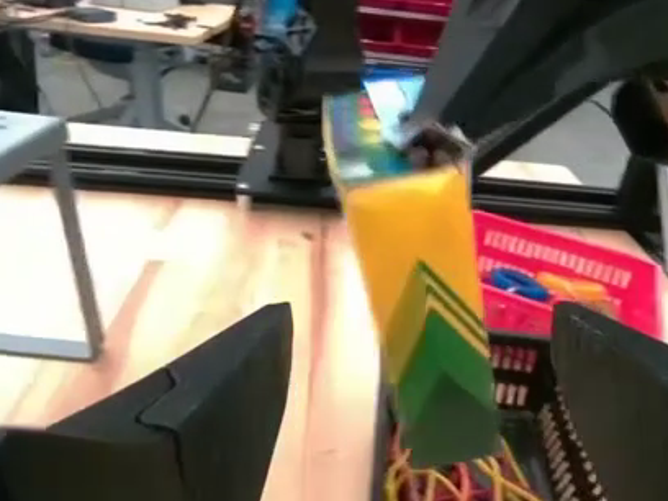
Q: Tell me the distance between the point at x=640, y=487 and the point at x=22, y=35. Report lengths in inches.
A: around 82.1 in
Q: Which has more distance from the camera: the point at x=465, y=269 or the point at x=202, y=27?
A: the point at x=202, y=27
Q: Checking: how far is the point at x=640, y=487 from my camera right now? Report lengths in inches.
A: around 2.9 in
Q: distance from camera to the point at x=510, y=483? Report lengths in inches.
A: around 10.7 in
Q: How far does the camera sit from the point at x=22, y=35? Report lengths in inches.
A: around 68.4 in
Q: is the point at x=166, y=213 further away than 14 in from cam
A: yes
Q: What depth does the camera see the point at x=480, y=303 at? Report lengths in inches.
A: around 5.3 in
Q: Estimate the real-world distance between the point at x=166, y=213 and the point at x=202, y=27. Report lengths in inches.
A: around 55.8 in
